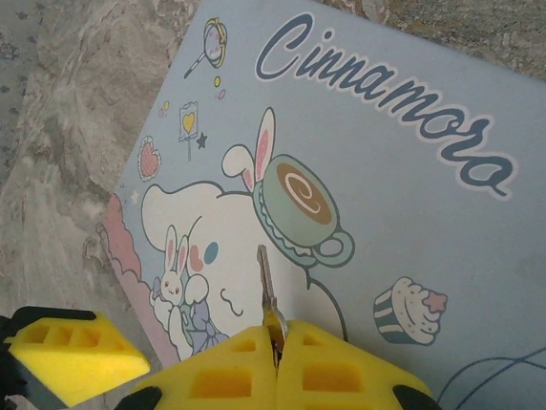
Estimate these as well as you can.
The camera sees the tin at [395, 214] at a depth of 9 centimeters.
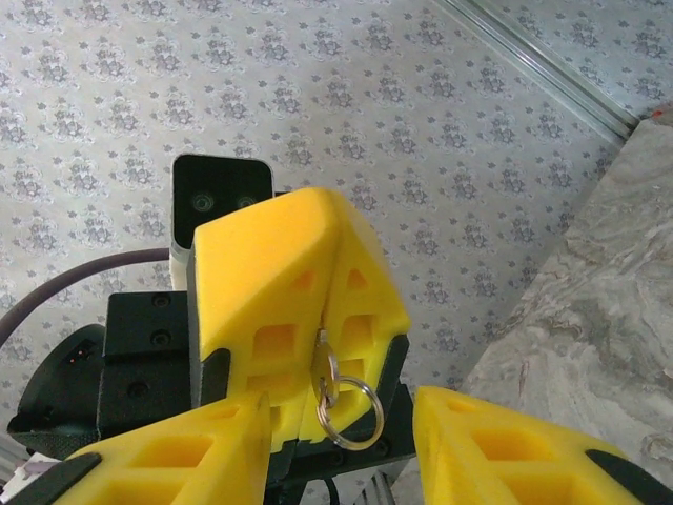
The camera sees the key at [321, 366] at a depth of 9 centimeters.
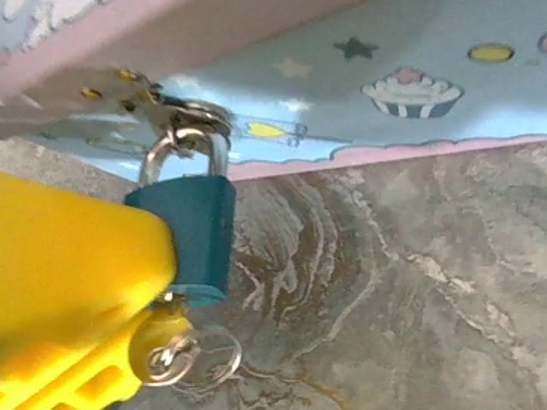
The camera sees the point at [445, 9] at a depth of 8 centimeters.
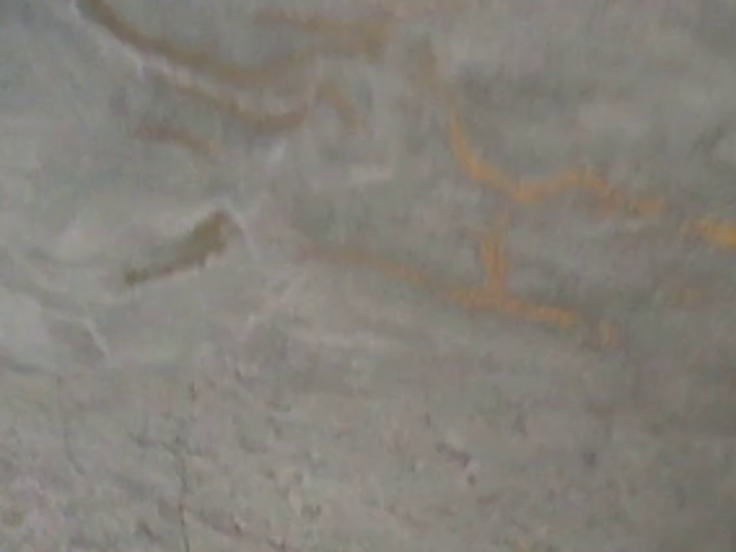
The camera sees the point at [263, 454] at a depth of 15 centimeters.
